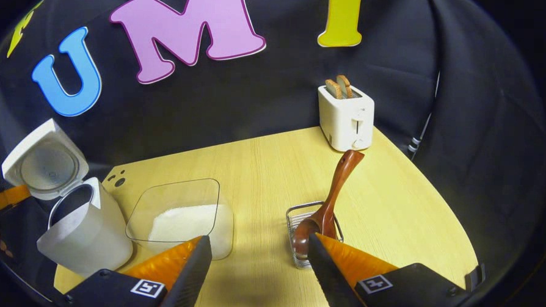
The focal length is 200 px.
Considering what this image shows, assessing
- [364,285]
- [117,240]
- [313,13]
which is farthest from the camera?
[313,13]

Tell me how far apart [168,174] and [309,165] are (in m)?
0.461

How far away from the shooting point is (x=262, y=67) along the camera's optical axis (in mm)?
505

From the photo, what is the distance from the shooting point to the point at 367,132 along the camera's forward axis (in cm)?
51.8

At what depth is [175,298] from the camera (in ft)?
0.190

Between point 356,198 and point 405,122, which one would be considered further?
point 405,122

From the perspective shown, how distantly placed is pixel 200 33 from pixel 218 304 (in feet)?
2.140

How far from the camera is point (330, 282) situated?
0.291ft

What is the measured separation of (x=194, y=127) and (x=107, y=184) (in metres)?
0.496

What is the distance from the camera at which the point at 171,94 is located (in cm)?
49.0

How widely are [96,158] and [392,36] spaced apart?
124.1 cm

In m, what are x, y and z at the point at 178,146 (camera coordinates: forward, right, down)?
(0.666, -0.350, -0.029)

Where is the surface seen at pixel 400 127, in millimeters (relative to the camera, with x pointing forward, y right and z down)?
(686, 530, -120)

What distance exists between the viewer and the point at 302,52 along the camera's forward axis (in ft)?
1.609

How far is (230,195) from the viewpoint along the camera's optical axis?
0.483 metres

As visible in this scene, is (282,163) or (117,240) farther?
(282,163)

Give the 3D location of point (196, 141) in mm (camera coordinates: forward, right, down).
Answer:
(666, -271, -51)

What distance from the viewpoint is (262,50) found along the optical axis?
0.459 metres

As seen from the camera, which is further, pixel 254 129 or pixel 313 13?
pixel 254 129

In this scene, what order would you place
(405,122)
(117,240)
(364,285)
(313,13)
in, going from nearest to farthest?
(364,285)
(117,240)
(313,13)
(405,122)

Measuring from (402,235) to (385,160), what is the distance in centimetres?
26.6

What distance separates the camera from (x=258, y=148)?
651mm

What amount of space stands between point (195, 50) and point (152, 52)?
0.113m
